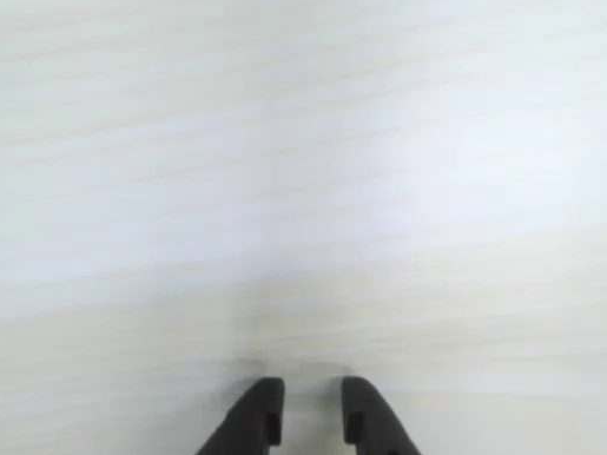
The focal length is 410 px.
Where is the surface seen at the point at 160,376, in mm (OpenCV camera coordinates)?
(-47, 49, 126)

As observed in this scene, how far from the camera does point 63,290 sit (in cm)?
12.9

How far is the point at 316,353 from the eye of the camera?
5.04 inches

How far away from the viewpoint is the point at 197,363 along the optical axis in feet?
0.42

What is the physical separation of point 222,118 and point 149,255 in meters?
0.05

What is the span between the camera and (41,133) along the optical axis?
13.3 centimetres

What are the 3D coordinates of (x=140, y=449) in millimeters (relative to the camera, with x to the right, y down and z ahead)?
(-53, 73, 124)

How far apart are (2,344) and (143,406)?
0.172 feet

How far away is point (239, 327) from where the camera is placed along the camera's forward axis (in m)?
0.13

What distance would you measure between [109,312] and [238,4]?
10.8 centimetres

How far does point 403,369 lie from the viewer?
0.13 metres

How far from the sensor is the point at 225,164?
0.13 m

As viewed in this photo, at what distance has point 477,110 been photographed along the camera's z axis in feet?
0.44

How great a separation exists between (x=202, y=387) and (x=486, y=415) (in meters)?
0.09

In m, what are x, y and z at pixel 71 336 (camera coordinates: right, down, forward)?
(-0.077, 0.036, 0.127)

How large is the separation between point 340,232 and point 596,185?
0.253 feet

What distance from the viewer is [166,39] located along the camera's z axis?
13.7 centimetres

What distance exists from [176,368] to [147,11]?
0.12m
